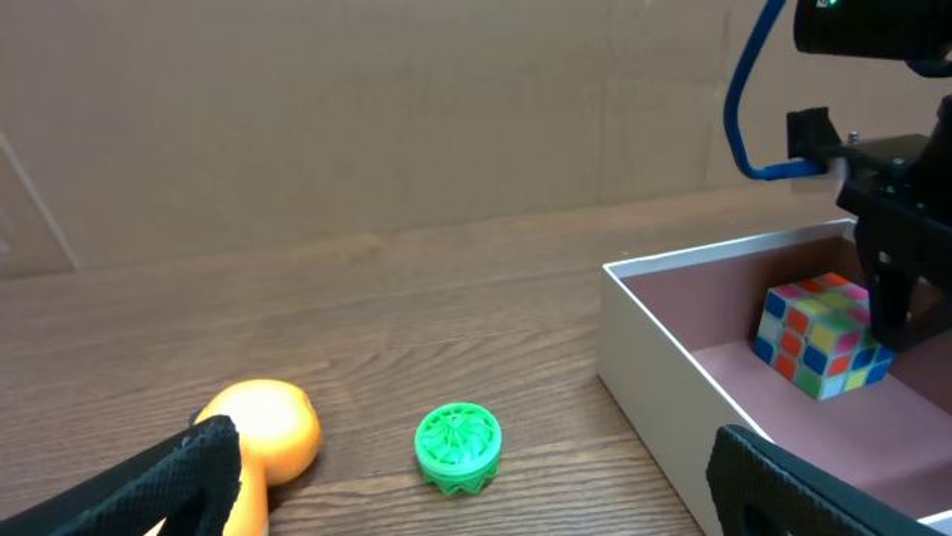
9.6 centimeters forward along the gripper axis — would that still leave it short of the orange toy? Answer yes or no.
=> Yes
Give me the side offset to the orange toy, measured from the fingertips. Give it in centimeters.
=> Left: 12.0 centimeters
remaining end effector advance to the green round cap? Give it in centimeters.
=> 14.2 centimeters
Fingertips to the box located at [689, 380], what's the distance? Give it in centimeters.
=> 17.3 centimeters
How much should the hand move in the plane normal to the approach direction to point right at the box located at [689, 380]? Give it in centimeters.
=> Right: 10.3 centimeters, down: 7.9 centimeters
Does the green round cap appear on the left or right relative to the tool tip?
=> Left
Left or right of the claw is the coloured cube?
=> Right
